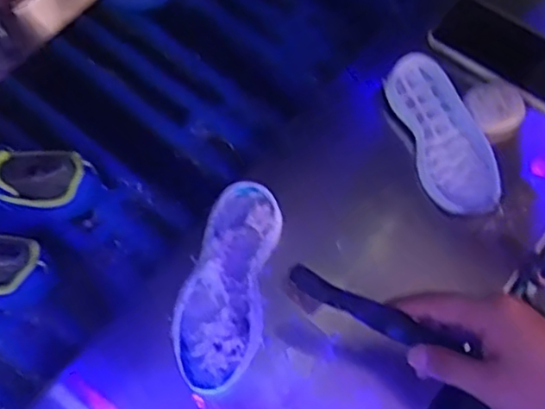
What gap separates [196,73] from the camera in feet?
2.23

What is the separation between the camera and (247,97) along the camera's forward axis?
661 mm

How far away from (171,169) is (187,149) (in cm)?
2.6

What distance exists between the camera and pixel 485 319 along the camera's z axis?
1.324ft

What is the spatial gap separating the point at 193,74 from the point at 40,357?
1.069 ft

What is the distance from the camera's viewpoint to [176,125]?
0.66 meters

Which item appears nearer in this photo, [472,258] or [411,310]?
[411,310]

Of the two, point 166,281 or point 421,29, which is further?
point 421,29

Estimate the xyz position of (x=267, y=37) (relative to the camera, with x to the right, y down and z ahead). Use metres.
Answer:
(-0.005, -0.190, 0.700)

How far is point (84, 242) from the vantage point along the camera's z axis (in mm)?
592

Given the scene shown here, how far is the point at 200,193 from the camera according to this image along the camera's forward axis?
2.066 ft

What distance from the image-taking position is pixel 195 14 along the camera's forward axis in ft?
2.32

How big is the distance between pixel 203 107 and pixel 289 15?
154 mm

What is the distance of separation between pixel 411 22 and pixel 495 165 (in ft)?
0.72

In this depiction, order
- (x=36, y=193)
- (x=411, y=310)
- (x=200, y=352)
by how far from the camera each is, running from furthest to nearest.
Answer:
(x=36, y=193) → (x=200, y=352) → (x=411, y=310)

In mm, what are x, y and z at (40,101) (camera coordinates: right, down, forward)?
(-248, -111, 668)

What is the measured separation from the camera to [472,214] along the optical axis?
538 millimetres

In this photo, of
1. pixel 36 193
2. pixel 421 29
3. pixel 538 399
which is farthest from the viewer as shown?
pixel 421 29

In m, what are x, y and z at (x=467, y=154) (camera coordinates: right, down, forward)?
(0.183, -0.047, 0.577)

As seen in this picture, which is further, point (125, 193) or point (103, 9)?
point (103, 9)

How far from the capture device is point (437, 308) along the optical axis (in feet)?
1.38

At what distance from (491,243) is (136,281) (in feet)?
1.07

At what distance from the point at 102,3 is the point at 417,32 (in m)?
0.35
